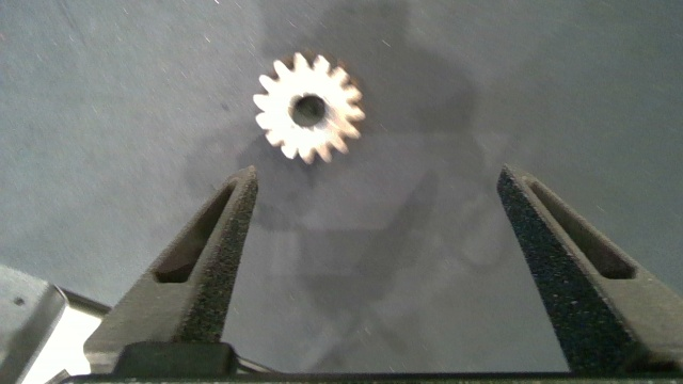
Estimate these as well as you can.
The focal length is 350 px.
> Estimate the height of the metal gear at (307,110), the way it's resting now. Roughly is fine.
around 1 in
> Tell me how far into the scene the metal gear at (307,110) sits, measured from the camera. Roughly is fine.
around 6 in
